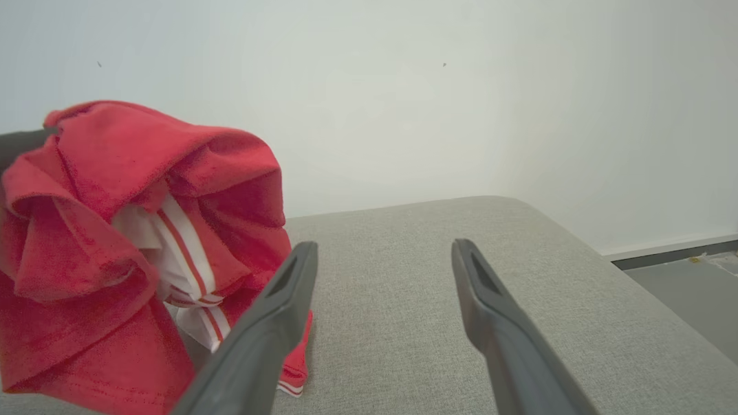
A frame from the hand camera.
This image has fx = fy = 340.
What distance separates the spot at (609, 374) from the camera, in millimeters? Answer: 233 millimeters
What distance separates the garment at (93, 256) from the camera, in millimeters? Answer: 167 millimeters
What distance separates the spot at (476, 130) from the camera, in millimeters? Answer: 683 millimeters
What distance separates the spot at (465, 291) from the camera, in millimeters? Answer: 89 millimeters
